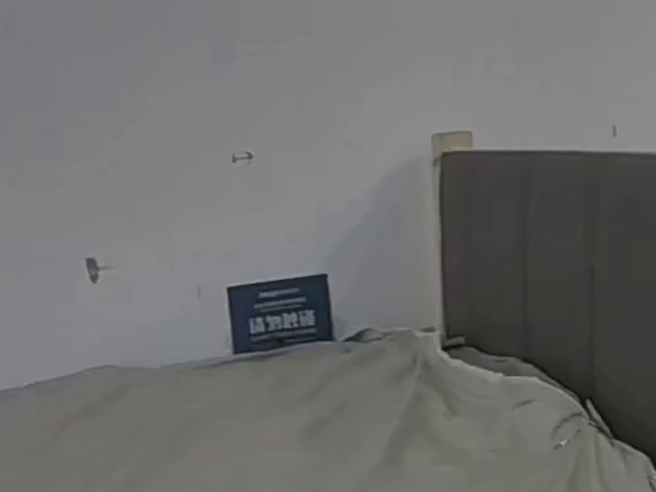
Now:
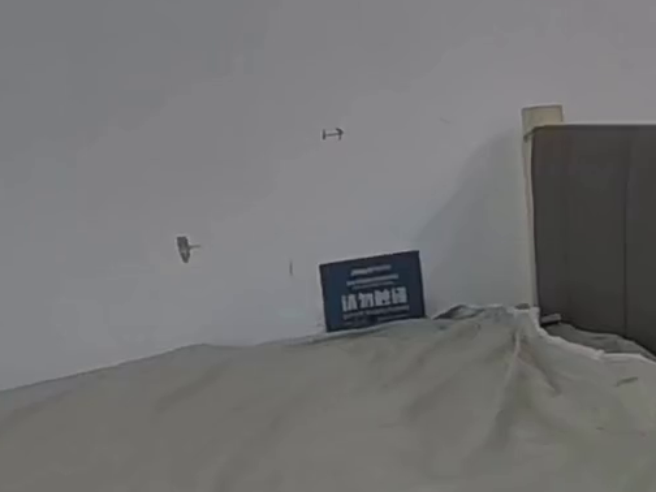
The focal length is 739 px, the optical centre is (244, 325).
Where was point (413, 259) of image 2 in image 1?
[321, 283]
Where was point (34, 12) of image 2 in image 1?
out of view
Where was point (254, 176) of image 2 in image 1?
[164, 198]
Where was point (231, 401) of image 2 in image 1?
[132, 422]
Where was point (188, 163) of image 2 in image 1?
[98, 185]
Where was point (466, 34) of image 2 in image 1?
[378, 60]
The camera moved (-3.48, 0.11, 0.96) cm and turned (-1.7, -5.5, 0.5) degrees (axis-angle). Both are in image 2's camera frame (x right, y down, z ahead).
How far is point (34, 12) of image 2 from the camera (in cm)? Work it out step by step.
Match in image 1: out of view, so can't triangulate
Estimated depth: about 111.6 cm
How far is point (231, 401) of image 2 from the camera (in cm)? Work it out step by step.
Match in image 1: (132, 422)
Lens distortion: small
With the camera's turn undone = (132, 422) rotated by (1.7, 5.5, -0.5) degrees = (205, 400)
Shift in x = 205 - 231 = -26 px
Pixels from centre = 205 - 244 = -39 px
Depth = (focal length * move right - pixels from centre * move ahead) / shift = (739 * (-3.48) - (-39) * 0.96) / (-26) = (-2571.72 - (-37.44)) / (-26) = -2534.28 / (-26) = 97.5 cm
